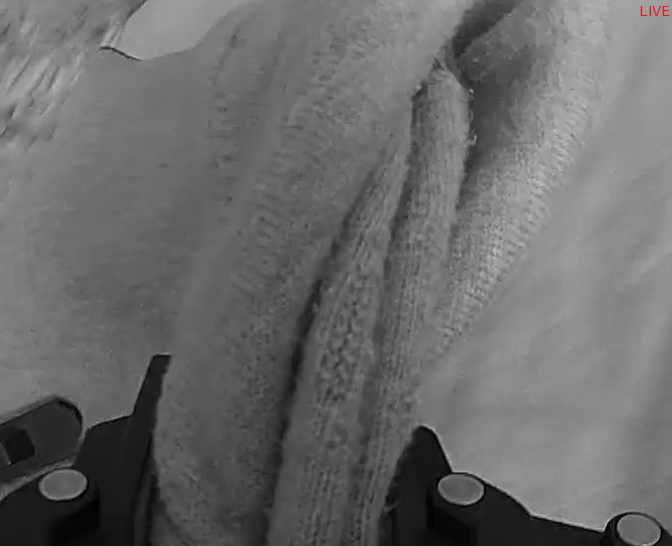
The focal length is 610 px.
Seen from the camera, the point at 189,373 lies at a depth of 9.6 cm.
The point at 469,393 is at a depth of 19.3 cm.
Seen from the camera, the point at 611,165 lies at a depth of 17.6 cm.
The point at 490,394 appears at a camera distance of 18.7 cm.
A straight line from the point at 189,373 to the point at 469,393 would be 12.0 cm long.
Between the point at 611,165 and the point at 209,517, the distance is 15.6 cm.
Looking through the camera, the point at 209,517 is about 8.4 cm away.
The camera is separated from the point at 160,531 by 8.4 cm.
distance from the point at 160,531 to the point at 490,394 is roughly 12.7 cm
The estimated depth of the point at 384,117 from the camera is 9.8 cm.
